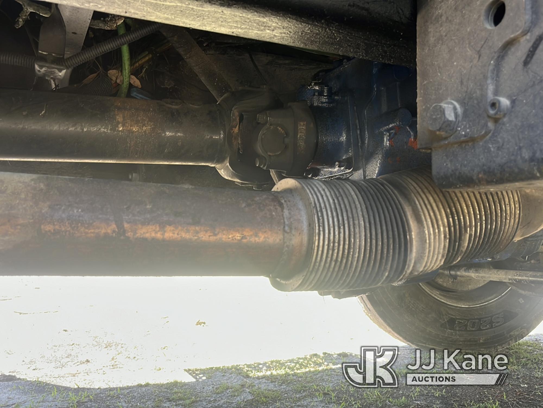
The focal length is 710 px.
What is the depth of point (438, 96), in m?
0.66
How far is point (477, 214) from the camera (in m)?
0.77
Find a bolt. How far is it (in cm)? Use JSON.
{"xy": [444, 118], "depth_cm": 63.7}
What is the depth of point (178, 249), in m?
0.66
